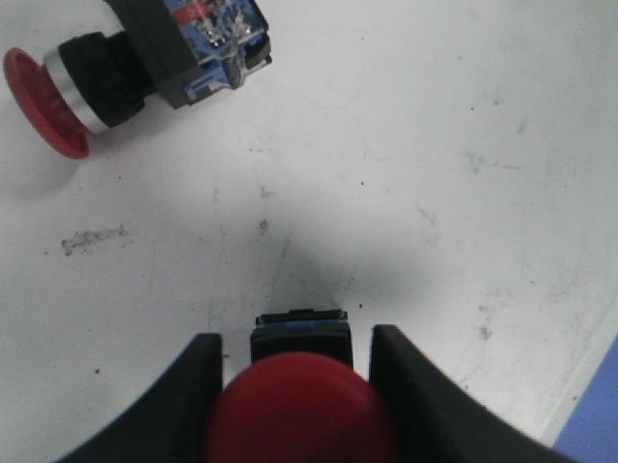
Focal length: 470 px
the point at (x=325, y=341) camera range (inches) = 5
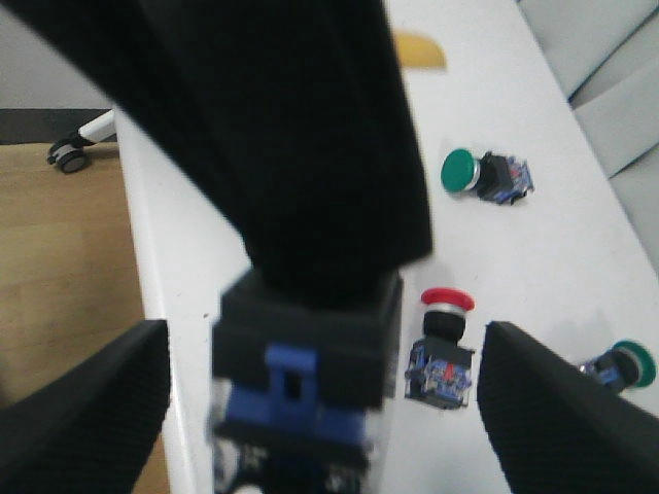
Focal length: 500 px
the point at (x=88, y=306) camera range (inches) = 38
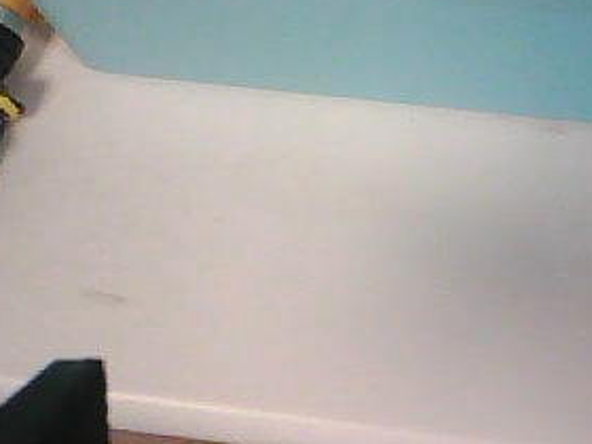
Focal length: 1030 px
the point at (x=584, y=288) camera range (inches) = 13
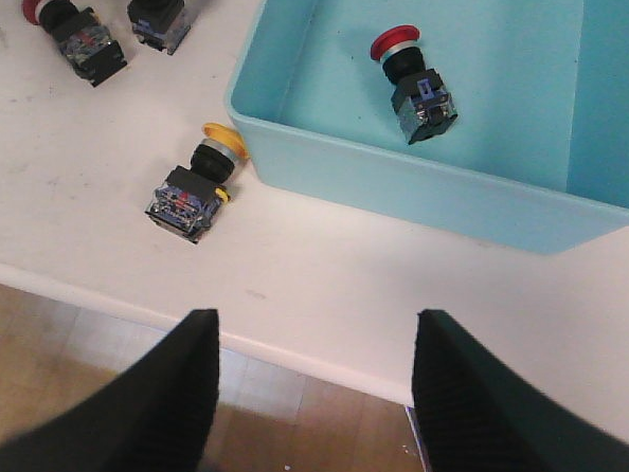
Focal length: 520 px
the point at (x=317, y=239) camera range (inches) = 15
